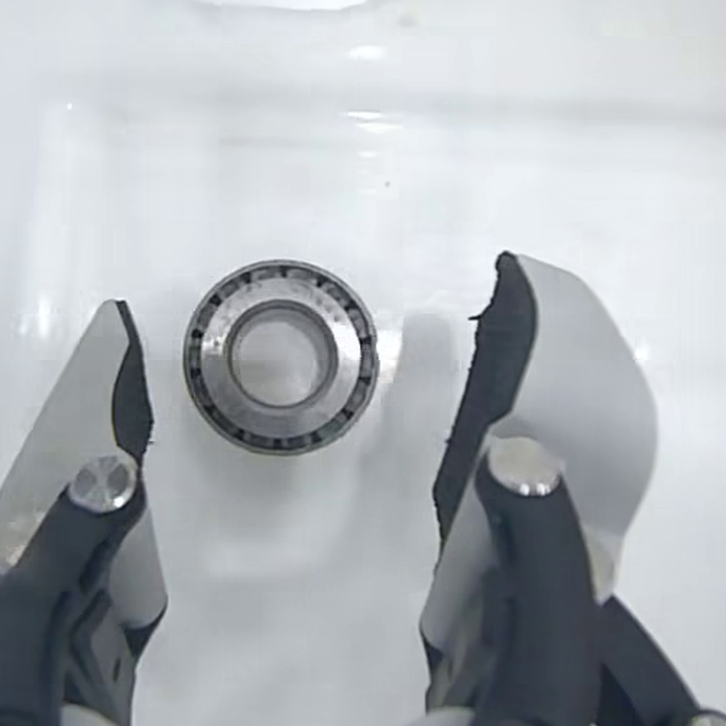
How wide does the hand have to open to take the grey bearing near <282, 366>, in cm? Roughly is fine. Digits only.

4

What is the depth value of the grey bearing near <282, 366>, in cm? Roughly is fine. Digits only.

14

